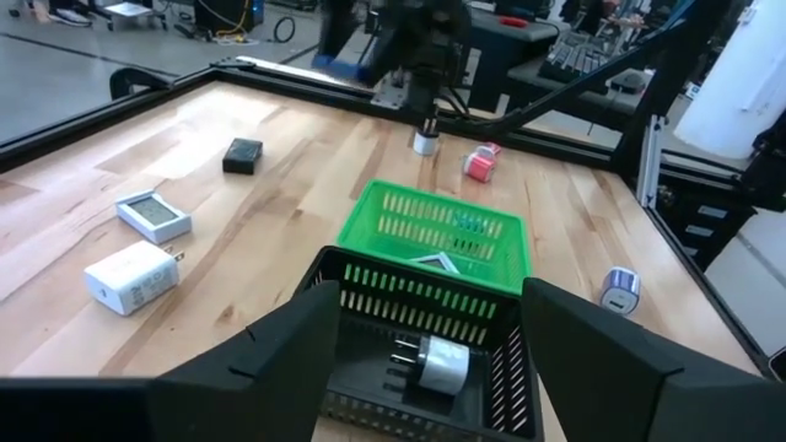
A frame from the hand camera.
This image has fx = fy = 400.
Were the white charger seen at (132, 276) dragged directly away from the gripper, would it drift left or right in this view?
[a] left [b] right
a
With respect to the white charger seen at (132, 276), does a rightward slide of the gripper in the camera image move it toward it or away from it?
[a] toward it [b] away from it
b
